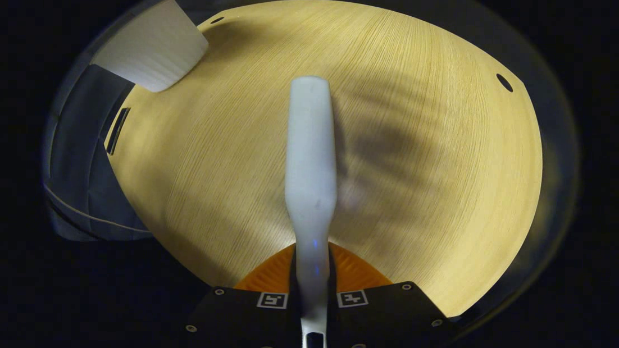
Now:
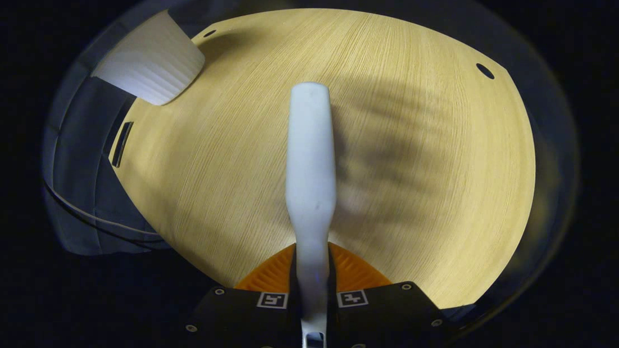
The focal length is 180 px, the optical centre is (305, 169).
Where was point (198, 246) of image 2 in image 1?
[190, 242]
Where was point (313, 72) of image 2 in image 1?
[326, 64]
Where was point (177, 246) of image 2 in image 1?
[169, 240]
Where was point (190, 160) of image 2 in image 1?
[185, 151]
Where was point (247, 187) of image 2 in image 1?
[244, 185]
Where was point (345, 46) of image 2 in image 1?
[362, 39]
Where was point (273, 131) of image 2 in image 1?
[277, 125]
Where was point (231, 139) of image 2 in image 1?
[231, 131]
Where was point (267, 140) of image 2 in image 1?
[269, 135]
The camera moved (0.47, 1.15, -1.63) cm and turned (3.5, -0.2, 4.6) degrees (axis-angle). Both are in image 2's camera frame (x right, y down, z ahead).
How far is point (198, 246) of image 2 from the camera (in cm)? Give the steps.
In image 1: (190, 242)
Lens distortion: too large to triangulate
Estimated depth ≈ 18.1 cm
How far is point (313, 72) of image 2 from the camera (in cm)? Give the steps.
In image 1: (326, 64)
Lens distortion: too large to triangulate
Estimated depth ≈ 20.2 cm
